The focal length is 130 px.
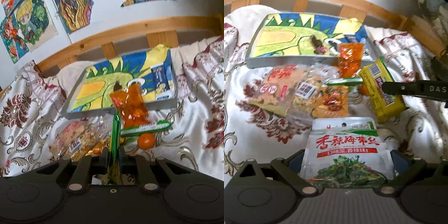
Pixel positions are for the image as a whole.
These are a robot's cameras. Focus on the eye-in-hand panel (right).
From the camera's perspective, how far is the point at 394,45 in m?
0.420

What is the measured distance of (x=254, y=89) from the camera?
22.4cm

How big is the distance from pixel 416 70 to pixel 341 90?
290 millimetres

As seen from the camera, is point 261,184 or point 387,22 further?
point 387,22

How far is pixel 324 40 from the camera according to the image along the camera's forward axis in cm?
37.4

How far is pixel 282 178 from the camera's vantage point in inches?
2.73

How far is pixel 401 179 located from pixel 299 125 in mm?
170

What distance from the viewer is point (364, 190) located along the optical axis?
0.057 m

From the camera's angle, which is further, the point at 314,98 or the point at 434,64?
the point at 434,64

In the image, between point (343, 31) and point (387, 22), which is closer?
point (343, 31)

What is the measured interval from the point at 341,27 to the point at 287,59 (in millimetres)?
283

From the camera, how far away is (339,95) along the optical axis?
0.876 feet

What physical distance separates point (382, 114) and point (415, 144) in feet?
0.380

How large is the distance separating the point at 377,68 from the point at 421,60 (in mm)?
317

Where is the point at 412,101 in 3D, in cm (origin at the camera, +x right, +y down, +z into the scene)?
(19.3, -2.9, 29.8)

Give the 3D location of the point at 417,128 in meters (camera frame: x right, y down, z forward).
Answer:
(0.166, 0.031, 0.236)

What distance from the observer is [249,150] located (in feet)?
0.508

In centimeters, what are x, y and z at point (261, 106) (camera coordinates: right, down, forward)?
(-12.0, -1.0, 19.2)

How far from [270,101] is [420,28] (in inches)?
28.73

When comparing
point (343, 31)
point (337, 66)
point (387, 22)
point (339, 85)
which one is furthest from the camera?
point (387, 22)

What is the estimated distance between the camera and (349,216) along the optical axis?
4.0cm

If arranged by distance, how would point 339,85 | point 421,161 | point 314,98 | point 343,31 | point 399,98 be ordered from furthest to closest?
point 343,31
point 339,85
point 314,98
point 399,98
point 421,161

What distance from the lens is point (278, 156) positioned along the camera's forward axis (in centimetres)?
15.7
